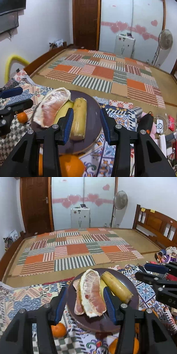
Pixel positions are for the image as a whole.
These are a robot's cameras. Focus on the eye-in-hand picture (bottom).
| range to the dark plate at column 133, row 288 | 227 mm. |
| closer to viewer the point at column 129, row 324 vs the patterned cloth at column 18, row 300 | The point at column 129, row 324. |
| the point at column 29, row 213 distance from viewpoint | 1743 mm. |
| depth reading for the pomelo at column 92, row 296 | 182 mm. |
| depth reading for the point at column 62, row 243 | 838 mm. |
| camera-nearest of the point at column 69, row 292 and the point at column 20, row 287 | The point at column 69, row 292. |
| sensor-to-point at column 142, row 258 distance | 721 mm. |
